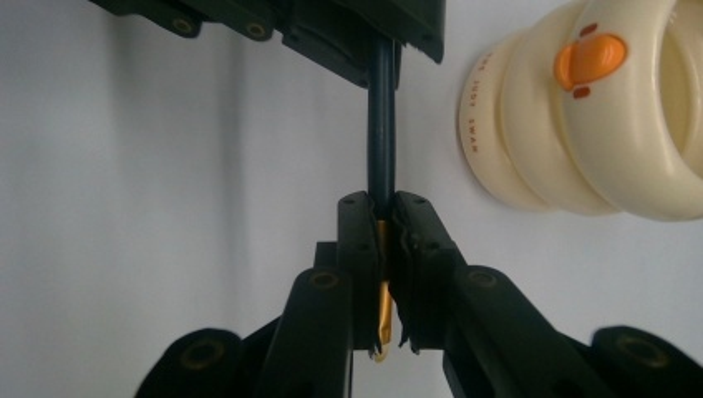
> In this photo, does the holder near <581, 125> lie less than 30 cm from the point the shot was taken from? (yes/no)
yes
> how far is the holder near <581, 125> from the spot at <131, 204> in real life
~18.3 cm
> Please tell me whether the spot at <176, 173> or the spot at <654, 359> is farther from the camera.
The spot at <176, 173>, I'd say.
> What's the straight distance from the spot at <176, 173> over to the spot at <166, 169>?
About 0.4 cm apart.
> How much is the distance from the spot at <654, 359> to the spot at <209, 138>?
It's about 16.5 cm.
